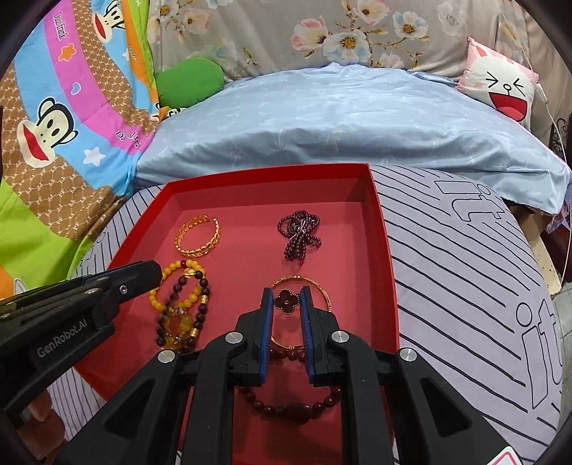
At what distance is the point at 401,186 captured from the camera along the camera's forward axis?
0.237 metres

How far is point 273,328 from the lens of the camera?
155mm

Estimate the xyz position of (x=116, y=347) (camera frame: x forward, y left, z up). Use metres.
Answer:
(0.154, 0.173, -0.109)

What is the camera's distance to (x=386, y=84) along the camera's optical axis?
1.819ft

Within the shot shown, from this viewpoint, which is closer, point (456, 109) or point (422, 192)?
point (422, 192)

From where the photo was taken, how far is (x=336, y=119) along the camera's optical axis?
13.27 inches

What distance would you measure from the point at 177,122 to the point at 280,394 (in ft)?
2.444

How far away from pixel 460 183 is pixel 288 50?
1.001 meters

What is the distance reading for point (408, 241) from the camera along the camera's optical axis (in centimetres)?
18.3

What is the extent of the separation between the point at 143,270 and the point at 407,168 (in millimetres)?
317

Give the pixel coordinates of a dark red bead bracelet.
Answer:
(290, 408)

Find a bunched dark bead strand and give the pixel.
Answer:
(299, 233)

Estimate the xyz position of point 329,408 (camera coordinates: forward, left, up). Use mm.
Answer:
(109, -27, -106)

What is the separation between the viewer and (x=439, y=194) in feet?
0.716

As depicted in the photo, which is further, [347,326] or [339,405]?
[347,326]

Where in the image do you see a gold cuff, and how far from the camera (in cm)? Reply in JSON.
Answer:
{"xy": [197, 236], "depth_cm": 24.0}

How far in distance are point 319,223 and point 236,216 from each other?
0.321 feet

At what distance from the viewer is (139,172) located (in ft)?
1.367

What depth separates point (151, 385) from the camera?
51 millimetres

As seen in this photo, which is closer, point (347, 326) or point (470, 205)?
point (347, 326)

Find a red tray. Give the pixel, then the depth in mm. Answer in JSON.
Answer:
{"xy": [384, 250], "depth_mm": 132}
